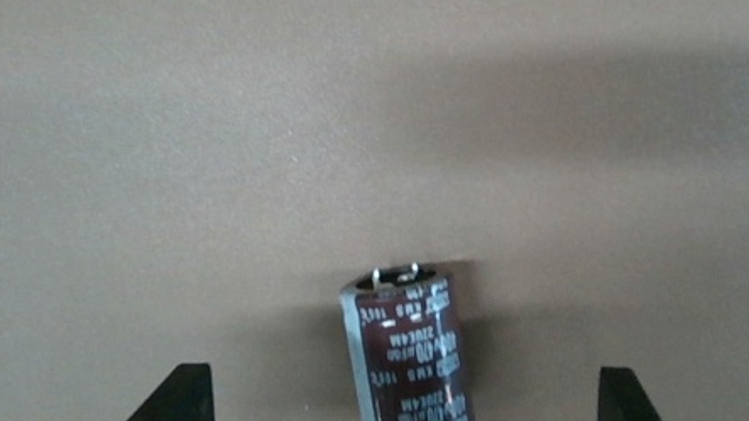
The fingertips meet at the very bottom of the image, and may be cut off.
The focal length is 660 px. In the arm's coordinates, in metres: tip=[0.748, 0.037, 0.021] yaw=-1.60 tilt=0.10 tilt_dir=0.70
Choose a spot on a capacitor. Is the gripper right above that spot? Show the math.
Capacitor: at (404, 345)
Spot straight below the gripper: (405, 401)
Offset right in the image ≈ 0.001 m
Offset up in the image ≈ 0.016 m
Image right, in the arm's axes = (cos(yaw), sin(yaw)) = (cos(-1.60), sin(-1.60)) = (-0.029, -1.000)
Image up, in the arm's axes = (-sin(yaw), cos(yaw)) = (1.000, -0.029)
Move = offset right × image right + offset up × image up = 0.001 × (-0.029, -1.000) + 0.016 × (1.000, -0.029) = (0.016, -0.001) m
Target = tip + move = (0.748, 0.037) + (0.016, -0.001) = (0.764, 0.036) m
Length of the move = √(0.016² + (-0.001)²) = 0.016 m
Lined up (within 0.02 m)? 0.016 < 0.02, so yes
